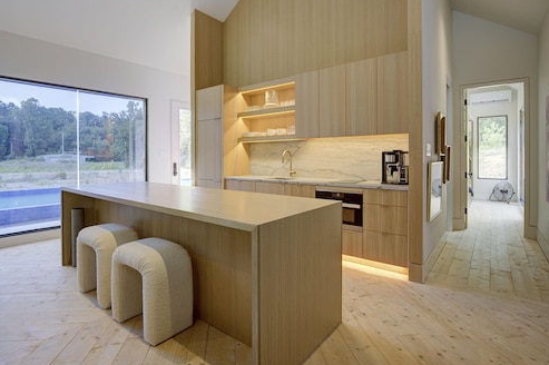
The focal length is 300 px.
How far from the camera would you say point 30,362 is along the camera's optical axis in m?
1.78

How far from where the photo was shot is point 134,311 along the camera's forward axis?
88.6 inches

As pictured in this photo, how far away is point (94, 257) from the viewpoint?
2.67 metres

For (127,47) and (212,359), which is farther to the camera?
(127,47)

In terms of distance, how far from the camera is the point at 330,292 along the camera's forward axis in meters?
2.00

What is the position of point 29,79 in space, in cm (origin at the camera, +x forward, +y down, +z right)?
(398, -141, -333)

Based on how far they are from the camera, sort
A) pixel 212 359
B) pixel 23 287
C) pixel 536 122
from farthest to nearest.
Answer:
pixel 536 122
pixel 23 287
pixel 212 359

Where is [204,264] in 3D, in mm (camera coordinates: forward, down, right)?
(2158, 562, -490)

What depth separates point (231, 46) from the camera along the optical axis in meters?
4.95

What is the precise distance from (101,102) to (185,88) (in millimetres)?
1651

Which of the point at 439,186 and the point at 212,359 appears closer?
the point at 212,359

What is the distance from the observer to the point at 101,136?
202 inches

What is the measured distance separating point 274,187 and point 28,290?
2.59 meters

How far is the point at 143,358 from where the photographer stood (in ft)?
5.95

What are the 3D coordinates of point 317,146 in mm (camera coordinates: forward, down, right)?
(4071, -500, 583)

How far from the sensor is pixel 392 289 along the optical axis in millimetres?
2767

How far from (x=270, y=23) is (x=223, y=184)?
98.9 inches

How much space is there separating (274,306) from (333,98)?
2636 mm

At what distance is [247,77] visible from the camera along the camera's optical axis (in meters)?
4.73

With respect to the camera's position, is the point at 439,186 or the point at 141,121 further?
the point at 141,121

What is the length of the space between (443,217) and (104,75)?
5.61 meters

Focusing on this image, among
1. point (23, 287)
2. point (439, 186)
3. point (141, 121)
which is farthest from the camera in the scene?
point (141, 121)

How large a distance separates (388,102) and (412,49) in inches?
21.3
